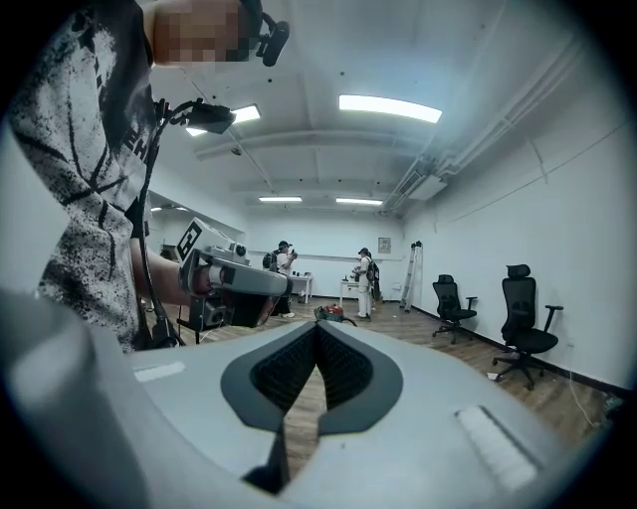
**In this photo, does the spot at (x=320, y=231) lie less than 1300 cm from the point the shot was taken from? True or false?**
True

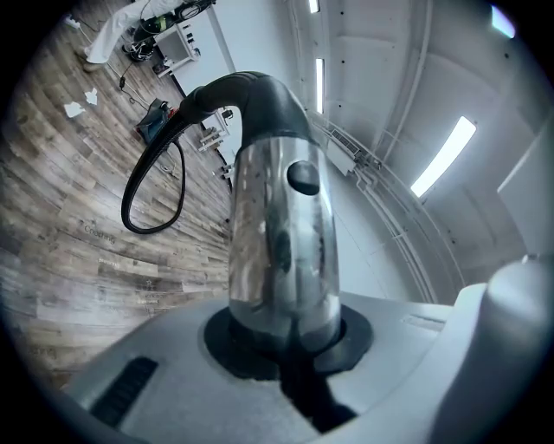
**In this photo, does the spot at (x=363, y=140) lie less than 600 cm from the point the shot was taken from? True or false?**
True

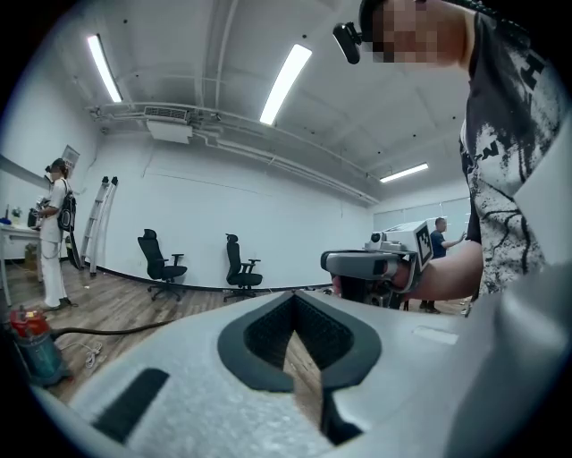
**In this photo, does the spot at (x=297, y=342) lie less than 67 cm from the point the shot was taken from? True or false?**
False

